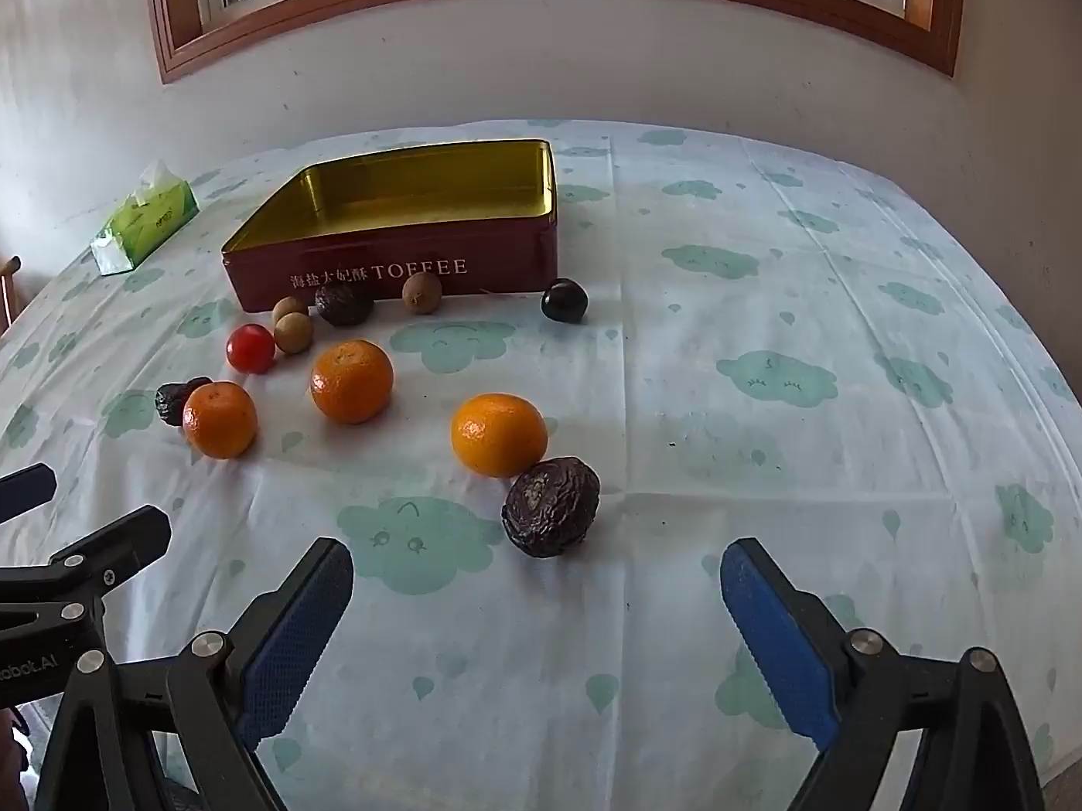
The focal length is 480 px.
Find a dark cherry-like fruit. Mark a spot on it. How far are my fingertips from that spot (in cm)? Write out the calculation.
Where the fingertips would meet: at (542, 541), depth ≈ 12.9 cm
Dark cherry-like fruit: at (550, 504), depth ≈ 16.3 cm
Forward = object depth - fingertip depth = 16.3 - 12.9 = 3.4 cm
Right of the fingertips ≈ 0.3 cm
Down from the fingertips ≈ -0.4 cm
Distance = sqrt(forward^2 + right^2 + down^2) = sqrt(3.4^2 + 0.3^2 + (-0.4)^2) = 3.4 cm
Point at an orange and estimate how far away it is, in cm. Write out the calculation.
Position in the image: (499, 434)
Edges: (451, 435), (547, 435)
Apparent size = 547 - 451 = 96 px
Real size ≈ 3.8 cm
Distance = focal length * real size / apparent size = 480 * 3.8 / 96 = 19.0 cm
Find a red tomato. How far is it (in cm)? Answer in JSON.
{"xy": [250, 347], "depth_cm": 23.8}
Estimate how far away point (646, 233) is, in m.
0.347
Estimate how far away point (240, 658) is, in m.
0.062
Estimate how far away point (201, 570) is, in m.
0.166
